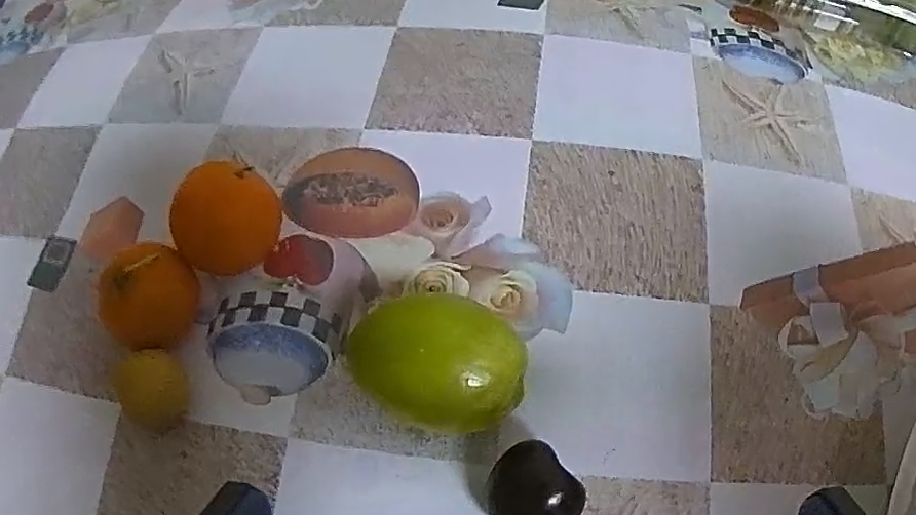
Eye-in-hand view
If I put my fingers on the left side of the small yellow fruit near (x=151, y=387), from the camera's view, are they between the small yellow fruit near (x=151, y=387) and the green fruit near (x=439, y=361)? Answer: No
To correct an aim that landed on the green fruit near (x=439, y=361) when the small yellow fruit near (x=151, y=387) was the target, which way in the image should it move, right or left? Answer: Left
